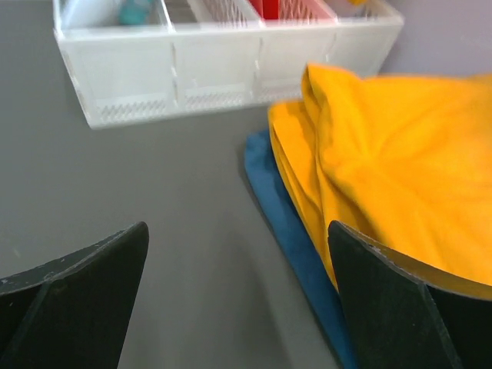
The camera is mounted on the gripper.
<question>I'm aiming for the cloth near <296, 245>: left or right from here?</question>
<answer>right</answer>
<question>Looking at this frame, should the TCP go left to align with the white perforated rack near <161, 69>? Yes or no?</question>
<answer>yes</answer>
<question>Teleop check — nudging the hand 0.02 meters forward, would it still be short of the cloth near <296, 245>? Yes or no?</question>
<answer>yes</answer>
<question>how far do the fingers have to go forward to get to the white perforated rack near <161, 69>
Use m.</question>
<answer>0.165 meters</answer>
